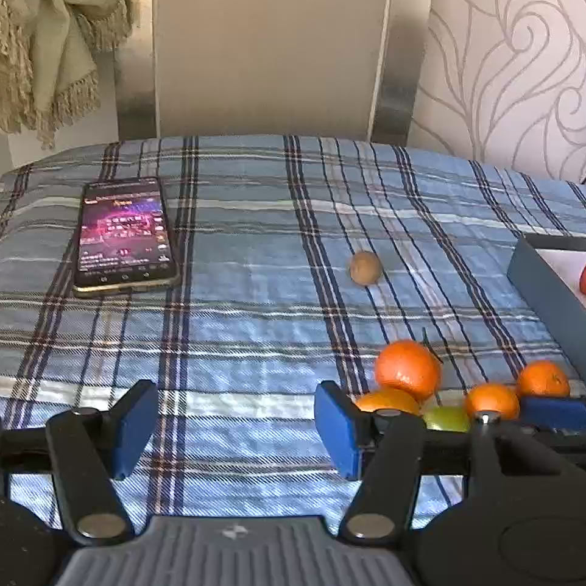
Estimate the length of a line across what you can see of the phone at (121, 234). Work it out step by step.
Actual size ≈ 7.8 cm
Edges: (74, 240), (170, 229)
Apparent size = √((170 − 74)² + (240 − 229)²) = 97 px
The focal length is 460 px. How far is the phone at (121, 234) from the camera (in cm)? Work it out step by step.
Distance = focal length × actual size ÷ apparent size = 460 × 7.8 ÷ 97 = 37.0 cm
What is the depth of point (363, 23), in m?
0.48
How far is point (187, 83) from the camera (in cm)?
53.4
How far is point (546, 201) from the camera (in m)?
0.47
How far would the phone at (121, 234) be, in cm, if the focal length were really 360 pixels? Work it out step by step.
Distance = focal length × actual size ÷ apparent size = 360 × 7.8 ÷ 97 = 28.9 cm
